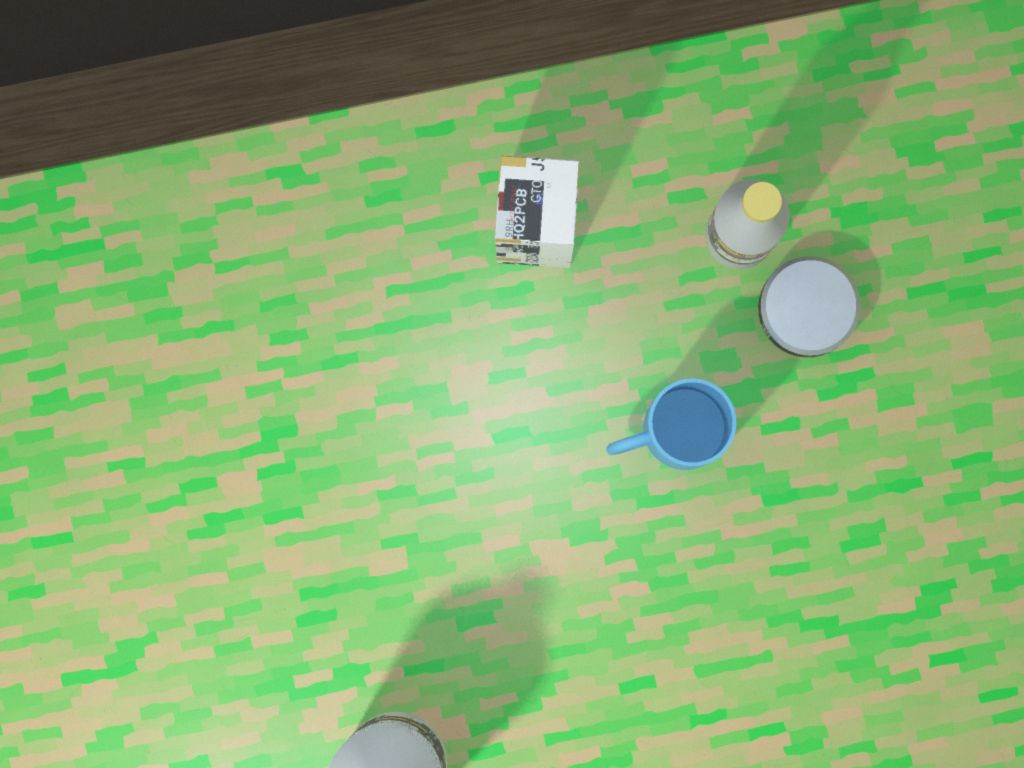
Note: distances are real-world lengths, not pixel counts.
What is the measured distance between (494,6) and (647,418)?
3.735 feet

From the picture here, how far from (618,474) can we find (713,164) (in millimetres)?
281

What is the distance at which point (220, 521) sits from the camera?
94.96 inches

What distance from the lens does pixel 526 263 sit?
2410 millimetres

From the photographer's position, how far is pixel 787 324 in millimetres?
2385

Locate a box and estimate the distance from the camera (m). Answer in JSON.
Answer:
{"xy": [536, 211], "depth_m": 2.241}

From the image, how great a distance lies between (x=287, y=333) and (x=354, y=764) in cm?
44.5

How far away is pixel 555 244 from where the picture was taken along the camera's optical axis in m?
2.249

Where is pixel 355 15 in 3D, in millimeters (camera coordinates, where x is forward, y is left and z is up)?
(3363, 188, 442)

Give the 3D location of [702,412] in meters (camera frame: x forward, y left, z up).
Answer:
(2.412, -0.164, -0.025)

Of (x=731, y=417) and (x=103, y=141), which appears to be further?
(x=103, y=141)

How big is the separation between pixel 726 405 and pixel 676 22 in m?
1.123

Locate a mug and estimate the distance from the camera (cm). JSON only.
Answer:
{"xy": [685, 426], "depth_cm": 241.1}

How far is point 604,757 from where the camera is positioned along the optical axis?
7.868 ft

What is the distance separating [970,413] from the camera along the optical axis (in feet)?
7.924

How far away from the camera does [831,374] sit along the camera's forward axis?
2418mm

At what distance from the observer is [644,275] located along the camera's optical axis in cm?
242.4
